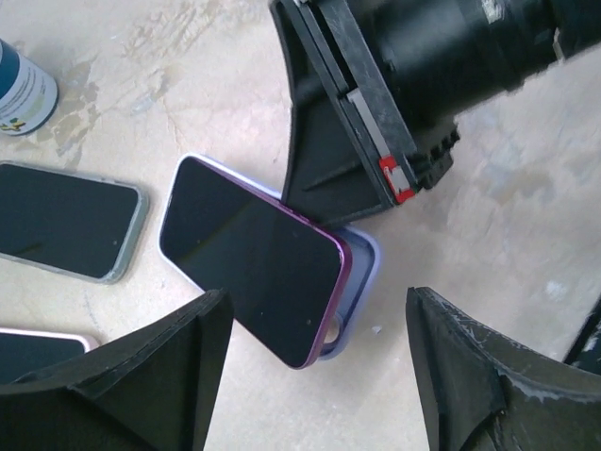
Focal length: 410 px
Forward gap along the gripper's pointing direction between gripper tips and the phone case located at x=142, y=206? about 12.9cm
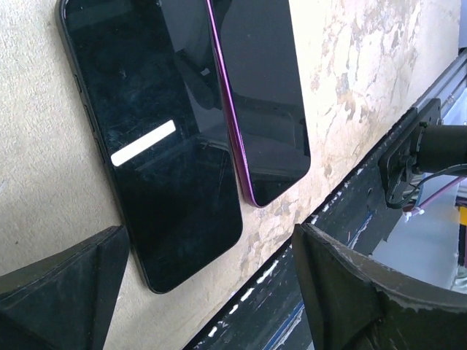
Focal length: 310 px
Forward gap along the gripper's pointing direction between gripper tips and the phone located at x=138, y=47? about 5.2cm
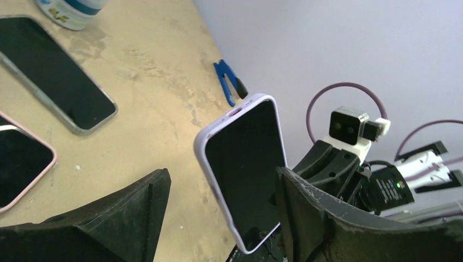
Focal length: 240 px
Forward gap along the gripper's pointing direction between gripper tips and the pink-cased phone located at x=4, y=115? about 7.5cm
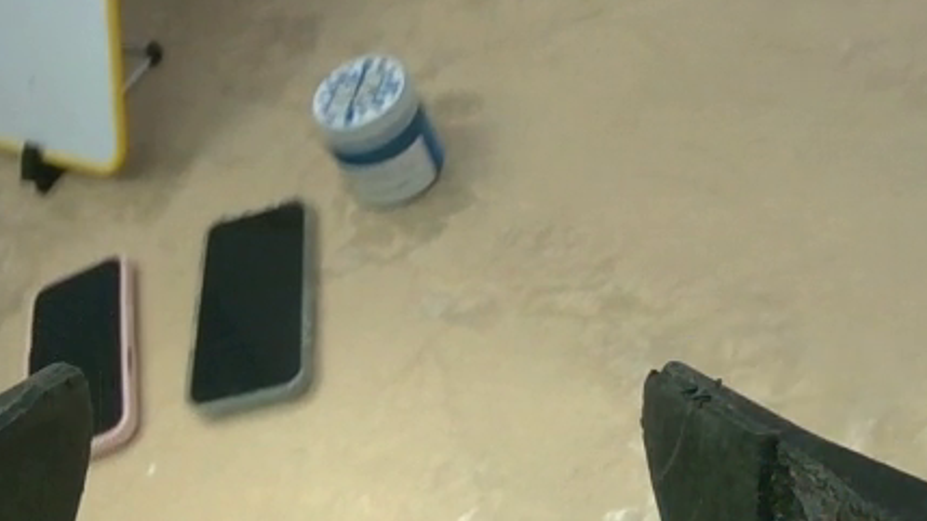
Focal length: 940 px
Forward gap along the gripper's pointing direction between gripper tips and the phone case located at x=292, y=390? about 19.7cm
